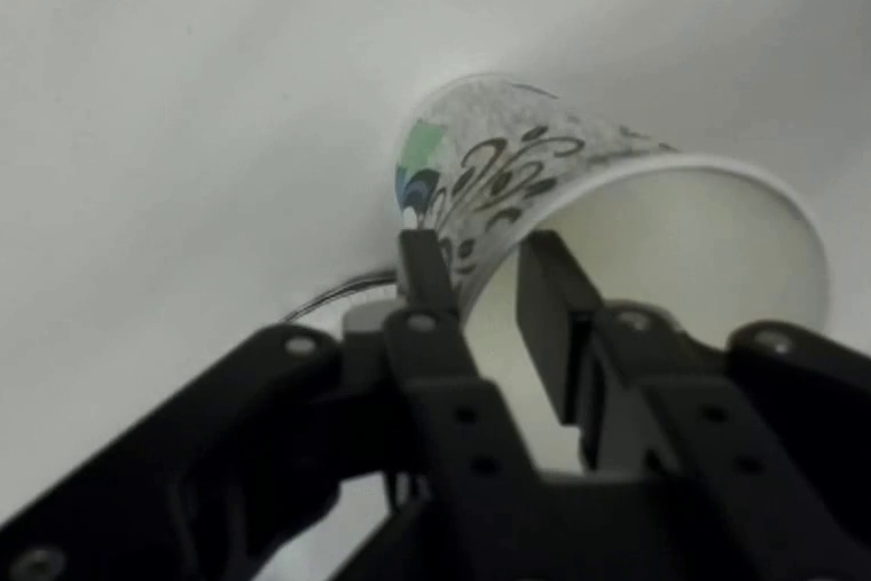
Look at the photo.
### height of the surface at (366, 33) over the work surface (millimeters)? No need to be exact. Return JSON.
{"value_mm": 0}

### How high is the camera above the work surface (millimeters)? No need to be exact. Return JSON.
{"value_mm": 252}

